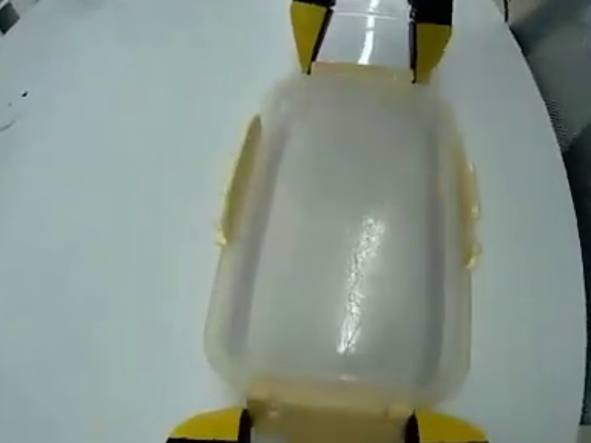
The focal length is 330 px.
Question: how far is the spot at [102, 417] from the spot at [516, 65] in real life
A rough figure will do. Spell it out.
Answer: forty-five centimetres

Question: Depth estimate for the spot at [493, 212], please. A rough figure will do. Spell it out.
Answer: eighteen centimetres

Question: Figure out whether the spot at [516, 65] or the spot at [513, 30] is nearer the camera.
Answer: the spot at [516, 65]

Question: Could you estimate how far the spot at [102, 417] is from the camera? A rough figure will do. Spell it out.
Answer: fourteen centimetres

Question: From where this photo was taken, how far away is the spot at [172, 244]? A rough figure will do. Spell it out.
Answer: eighteen centimetres

